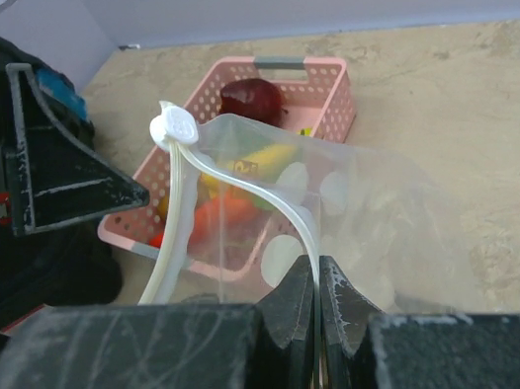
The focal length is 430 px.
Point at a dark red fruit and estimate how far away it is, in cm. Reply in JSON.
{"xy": [252, 100], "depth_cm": 56.3}
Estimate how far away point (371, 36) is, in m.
0.677
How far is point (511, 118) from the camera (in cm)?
50.0
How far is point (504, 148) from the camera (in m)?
0.478
